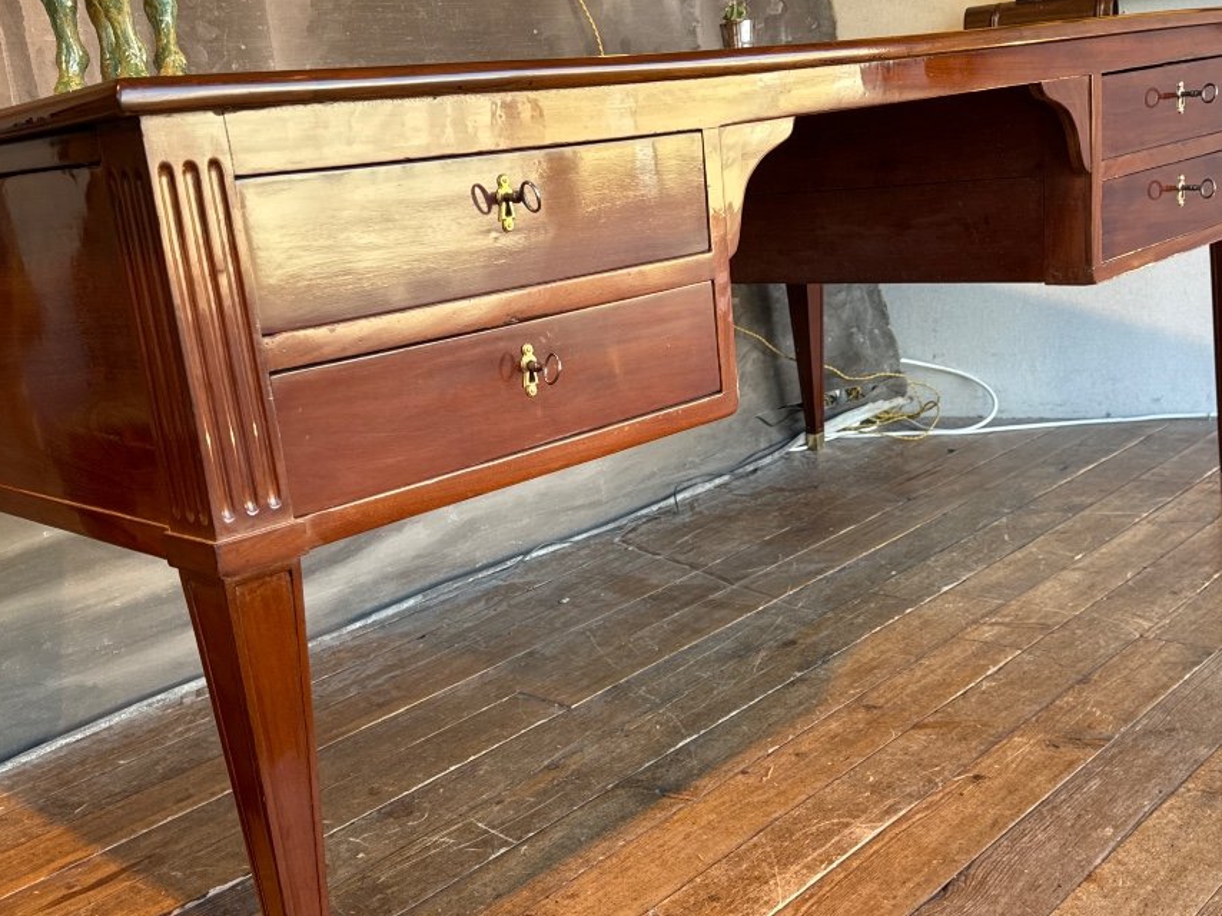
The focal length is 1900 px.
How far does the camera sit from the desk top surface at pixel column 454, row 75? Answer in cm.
167.2 cm
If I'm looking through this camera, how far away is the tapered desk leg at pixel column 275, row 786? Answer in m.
1.684 m
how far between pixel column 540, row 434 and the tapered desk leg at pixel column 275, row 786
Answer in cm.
41.1 cm
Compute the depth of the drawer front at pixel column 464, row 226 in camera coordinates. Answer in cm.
173.4 cm
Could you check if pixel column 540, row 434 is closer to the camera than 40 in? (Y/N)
N
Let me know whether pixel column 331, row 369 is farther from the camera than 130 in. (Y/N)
N
